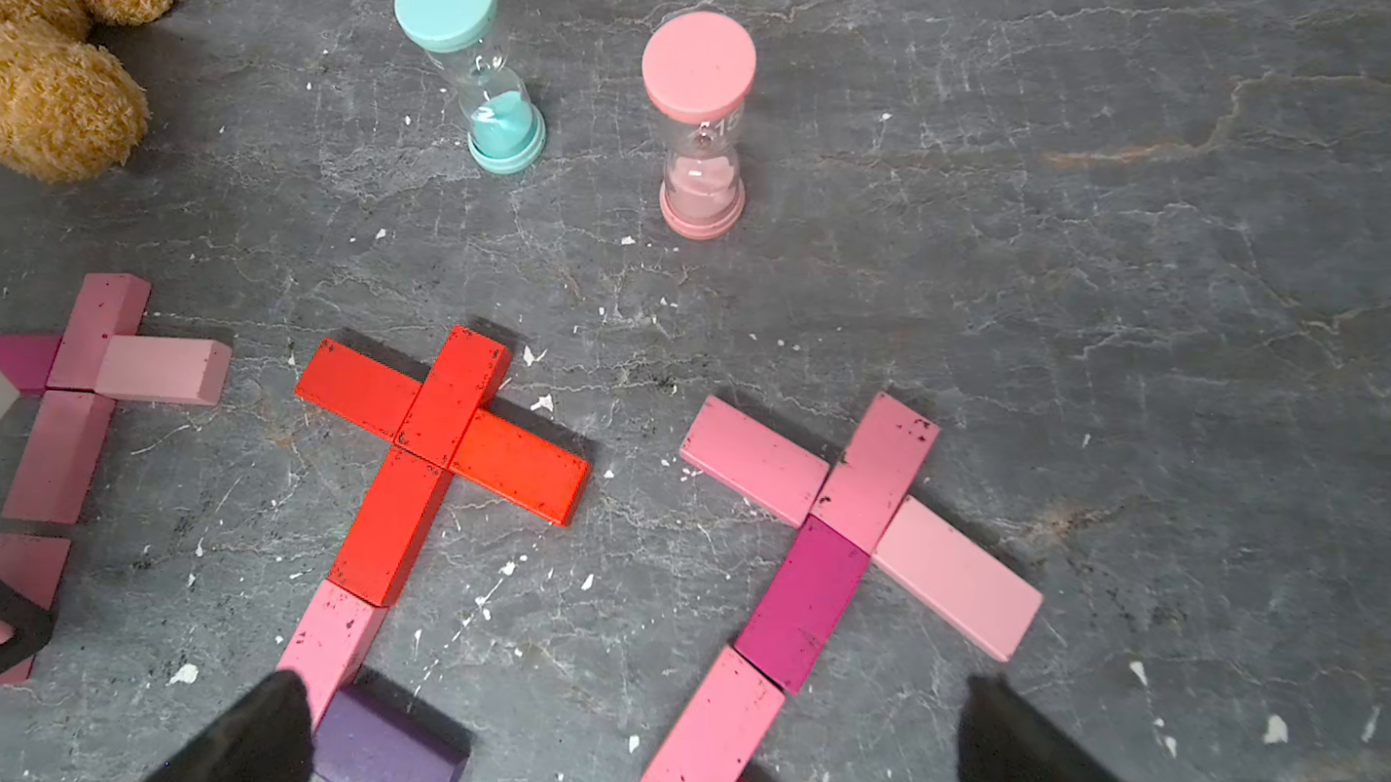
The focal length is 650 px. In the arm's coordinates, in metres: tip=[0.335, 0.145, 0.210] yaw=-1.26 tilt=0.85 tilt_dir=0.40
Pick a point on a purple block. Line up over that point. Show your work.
Purple block: pixel (817, 580)
Spot straight below the gripper: (692, 643)
Error right in the picture ≈ 0.053 m
Error up in the picture ≈ 0.023 m
Picture right, in the arm's axes = (cos(yaw), sin(yaw)) = (cos(-1.26), sin(-1.26)) = (0.306, -0.952)
Picture up, in the arm's axes = (-sin(yaw), cos(yaw)) = (0.952, 0.306)
Move = error right · picture right + error up · picture up = 0.053 · (0.306, -0.952) + 0.023 · (0.952, 0.306) = (0.038, -0.043) m
Goal = tip + move = (0.335, 0.145) + (0.038, -0.043) = (0.373, 0.102) m
Length of the move = √(0.038² + (-0.043)²) = 0.057 m
Already lined up (within 0.02 m)? 0.057 ≥ 0.02, so no
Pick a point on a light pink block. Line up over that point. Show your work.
Light pink block: pixel (927, 555)
Spot straight below the gripper: (692, 643)
Error right in the picture ≈ 0.096 m
Error up in the picture ≈ 0.032 m
Picture right, in the arm's axes = (cos(yaw), sin(yaw)) = (cos(-1.26), sin(-1.26)) = (0.306, -0.952)
Picture up, in the arm's axes = (-sin(yaw), cos(yaw)) = (0.952, 0.306)
Move = error right · picture right + error up · picture up = 0.096 · (0.306, -0.952) + 0.032 · (0.952, 0.306) = (0.060, -0.082) m
Goal = tip + move = (0.335, 0.145) + (0.060, -0.082) = (0.395, 0.063) m
Length of the move = √(0.060² + (-0.082)²) = 0.102 m
Already lined up (within 0.02 m)? 0.102 ≥ 0.02, so no
